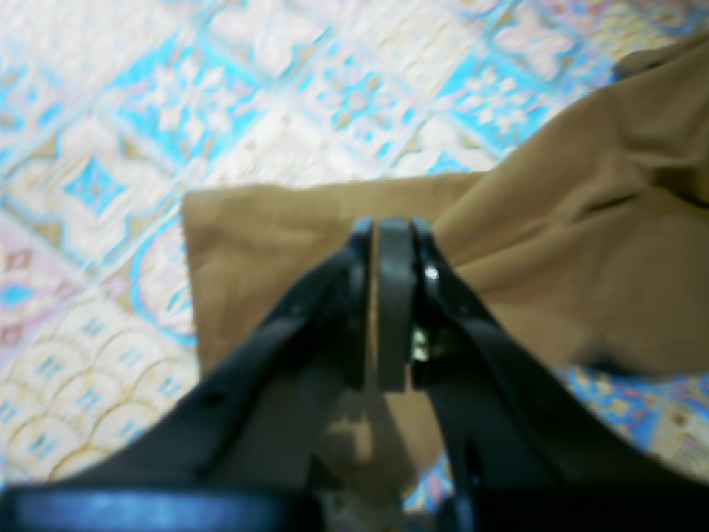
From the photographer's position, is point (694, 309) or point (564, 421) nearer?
point (564, 421)

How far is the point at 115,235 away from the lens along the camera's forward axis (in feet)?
0.896

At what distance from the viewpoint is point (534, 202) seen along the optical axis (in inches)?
11.05

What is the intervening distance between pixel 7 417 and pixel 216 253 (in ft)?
0.463

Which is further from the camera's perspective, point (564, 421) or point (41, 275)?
point (41, 275)

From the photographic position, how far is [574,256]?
10.87 inches

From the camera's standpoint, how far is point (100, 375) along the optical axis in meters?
0.247

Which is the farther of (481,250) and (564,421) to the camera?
(481,250)

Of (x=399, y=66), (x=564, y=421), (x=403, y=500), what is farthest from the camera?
(x=399, y=66)

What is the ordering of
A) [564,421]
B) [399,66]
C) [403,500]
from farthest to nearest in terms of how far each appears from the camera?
[399,66]
[403,500]
[564,421]

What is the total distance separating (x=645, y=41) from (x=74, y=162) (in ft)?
1.735

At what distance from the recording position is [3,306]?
0.831 ft

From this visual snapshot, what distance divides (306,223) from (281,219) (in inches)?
0.68

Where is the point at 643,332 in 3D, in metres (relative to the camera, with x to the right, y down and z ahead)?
(0.210, 0.048, 0.271)

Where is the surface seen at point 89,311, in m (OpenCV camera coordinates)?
(-0.159, 0.028, 0.257)

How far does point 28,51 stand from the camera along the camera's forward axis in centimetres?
30.7

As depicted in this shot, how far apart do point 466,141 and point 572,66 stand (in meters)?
0.150

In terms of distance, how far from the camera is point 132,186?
0.284m

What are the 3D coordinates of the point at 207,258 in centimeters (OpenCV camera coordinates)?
(-9.5, -0.4, 27.3)

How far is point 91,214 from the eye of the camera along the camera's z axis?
276 mm

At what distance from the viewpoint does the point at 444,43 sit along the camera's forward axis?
355 mm

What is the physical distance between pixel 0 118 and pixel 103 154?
0.231 ft

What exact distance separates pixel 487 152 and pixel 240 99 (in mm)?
199
